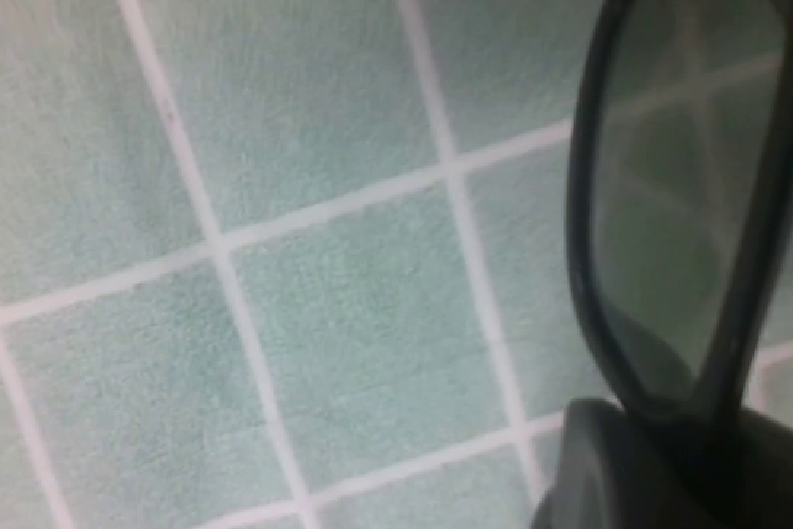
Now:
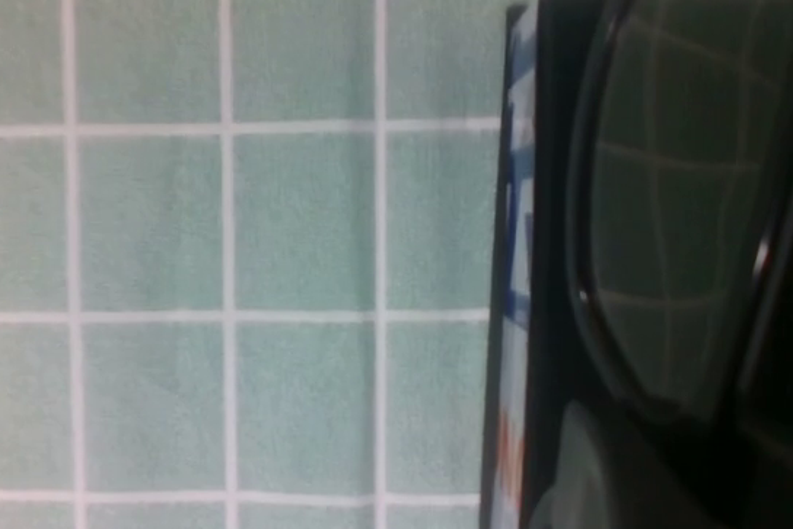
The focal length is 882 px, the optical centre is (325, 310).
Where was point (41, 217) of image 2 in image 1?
out of view
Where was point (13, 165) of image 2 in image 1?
out of view
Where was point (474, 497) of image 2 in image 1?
out of view
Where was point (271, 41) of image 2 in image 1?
out of view
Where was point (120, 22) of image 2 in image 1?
out of view
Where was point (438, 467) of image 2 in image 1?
out of view
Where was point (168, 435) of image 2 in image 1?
out of view
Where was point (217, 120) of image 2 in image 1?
out of view
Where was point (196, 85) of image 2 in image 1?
out of view
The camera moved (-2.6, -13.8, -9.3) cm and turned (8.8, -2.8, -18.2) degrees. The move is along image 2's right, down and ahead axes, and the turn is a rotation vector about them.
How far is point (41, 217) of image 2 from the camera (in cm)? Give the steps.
In image 1: out of view, so can't triangulate
Depth by eye ≈ 22.6 cm
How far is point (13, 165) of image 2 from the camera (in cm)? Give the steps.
In image 1: out of view, so can't triangulate
Depth by eye ≈ 22.6 cm
